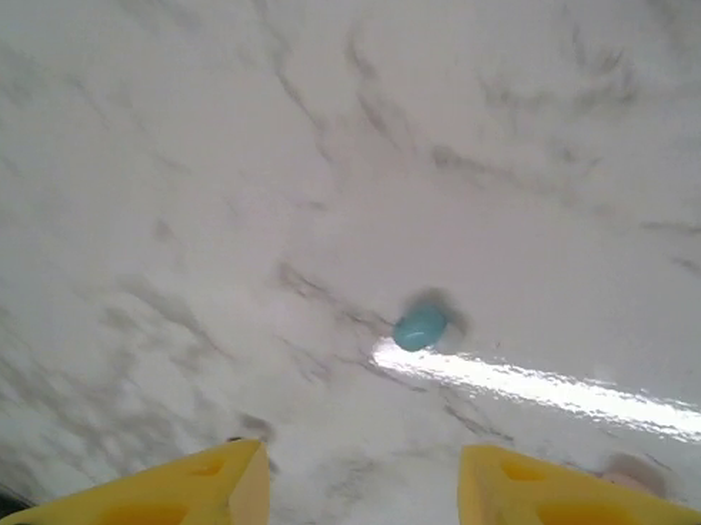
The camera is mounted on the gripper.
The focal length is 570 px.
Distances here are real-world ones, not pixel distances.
Please compute the straight-line distance between the spot at pixel (104, 273) and the spot at pixel (97, 30). Use a full sentence. The segment joining the spot at pixel (104, 273) and the spot at pixel (97, 30) has a length of 13.9 cm.
The spot at pixel (97, 30) closer than the spot at pixel (104, 273)? True or false? true
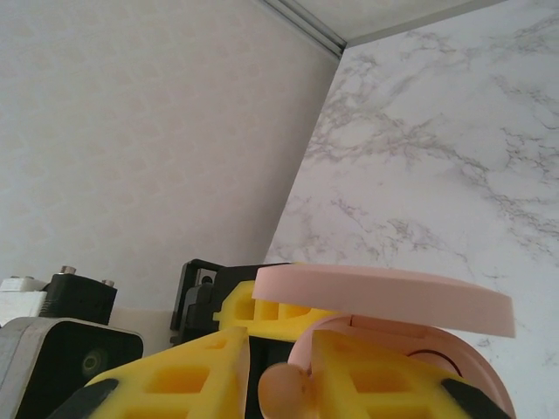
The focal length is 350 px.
Please compute the straight-line distance between the spot at pixel (332, 61) and the spot at pixel (334, 358). Use a full sentence. The segment joining the spot at pixel (332, 61) and the spot at pixel (334, 358) has a length of 84.3 cm.
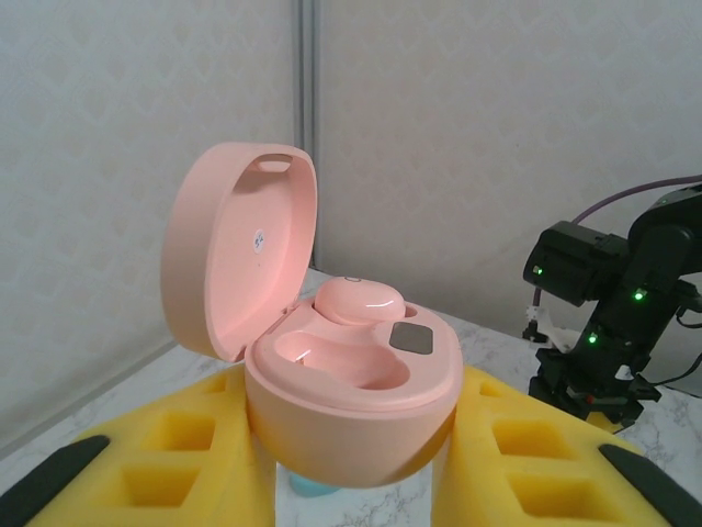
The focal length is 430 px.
Please compute the straight-line distance between the spot at pixel (117, 146) and the spot at pixel (293, 25). Use a full sentence. The segment joining the spot at pixel (117, 146) and the spot at pixel (293, 25) has a length of 36.8 cm.
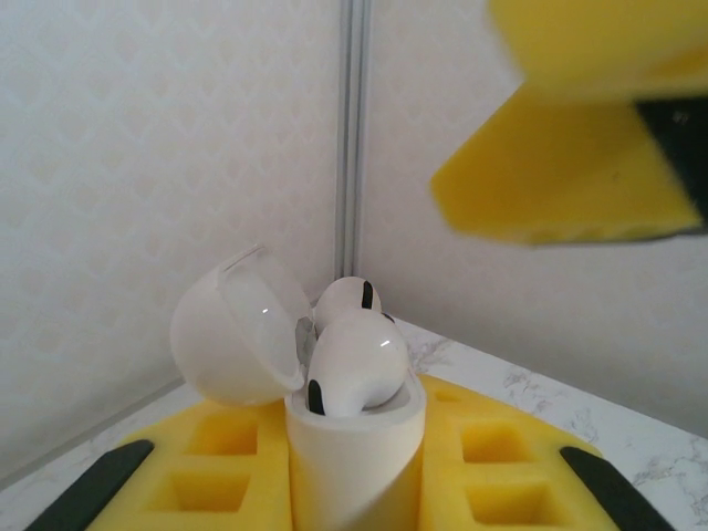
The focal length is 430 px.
Please compute the straight-line distance between the spot at pixel (349, 129) and the spot at pixel (177, 293). Use a full sentence. The segment joining the spot at pixel (349, 129) and the spot at pixel (177, 293) has a length of 39.1 cm.
